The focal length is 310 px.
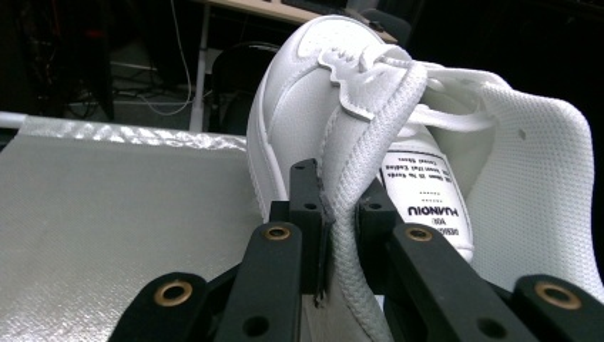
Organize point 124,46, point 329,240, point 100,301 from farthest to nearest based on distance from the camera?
point 124,46 > point 100,301 > point 329,240

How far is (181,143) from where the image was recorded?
0.900ft

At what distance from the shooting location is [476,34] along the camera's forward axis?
4.178ft

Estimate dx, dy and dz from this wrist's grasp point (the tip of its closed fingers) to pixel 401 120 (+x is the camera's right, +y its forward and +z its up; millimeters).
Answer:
(19, -24, 22)

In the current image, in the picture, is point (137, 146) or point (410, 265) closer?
point (410, 265)

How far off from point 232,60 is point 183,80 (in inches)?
49.88

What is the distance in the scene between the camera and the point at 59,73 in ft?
4.683

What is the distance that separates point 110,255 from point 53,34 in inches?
72.74

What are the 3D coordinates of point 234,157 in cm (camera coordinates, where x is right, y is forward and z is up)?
(-6.1, 27.9, 1.3)

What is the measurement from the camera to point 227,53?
2.614 feet

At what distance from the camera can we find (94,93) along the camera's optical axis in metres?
1.490

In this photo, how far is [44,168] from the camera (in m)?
0.212

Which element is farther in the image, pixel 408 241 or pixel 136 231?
pixel 136 231

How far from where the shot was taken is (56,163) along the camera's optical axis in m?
0.218

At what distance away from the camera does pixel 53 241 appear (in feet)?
0.571

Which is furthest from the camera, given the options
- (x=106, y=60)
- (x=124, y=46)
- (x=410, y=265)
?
(x=124, y=46)

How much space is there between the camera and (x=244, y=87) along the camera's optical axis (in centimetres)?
88.6

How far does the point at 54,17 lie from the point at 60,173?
5.789 feet

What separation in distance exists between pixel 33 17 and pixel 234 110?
106.3 cm

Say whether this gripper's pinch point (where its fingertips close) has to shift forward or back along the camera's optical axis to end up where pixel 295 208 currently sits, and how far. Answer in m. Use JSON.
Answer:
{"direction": "back", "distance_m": 0.034}

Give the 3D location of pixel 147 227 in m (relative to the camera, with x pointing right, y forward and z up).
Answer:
(-0.100, 0.200, -0.036)

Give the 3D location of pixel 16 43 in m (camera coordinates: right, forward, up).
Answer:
(-1.035, 1.116, 0.464)

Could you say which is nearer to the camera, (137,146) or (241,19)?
(137,146)

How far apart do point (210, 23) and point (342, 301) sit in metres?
1.834

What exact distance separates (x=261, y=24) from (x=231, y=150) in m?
1.595

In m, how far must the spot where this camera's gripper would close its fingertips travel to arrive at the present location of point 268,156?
0.047

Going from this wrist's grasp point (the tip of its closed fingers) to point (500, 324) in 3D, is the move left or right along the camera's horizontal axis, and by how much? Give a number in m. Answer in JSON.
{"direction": "right", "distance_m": 0.022}
